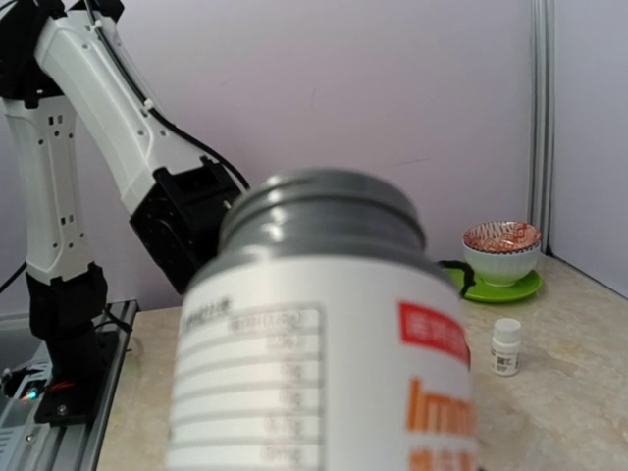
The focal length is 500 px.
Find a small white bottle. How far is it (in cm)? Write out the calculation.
Position in the image: (506, 336)
Opposite edges: (491, 346), (519, 348)
Size in the image = √((519 − 491)² + (348 − 346)²) = 28 px
Physical size ≈ 3.0 cm
Distance = focal length × physical size / size in the image = 500 × 3.0 / 28 = 53.6 cm
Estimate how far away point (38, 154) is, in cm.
44.9
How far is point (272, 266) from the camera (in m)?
0.07
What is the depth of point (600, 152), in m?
0.72
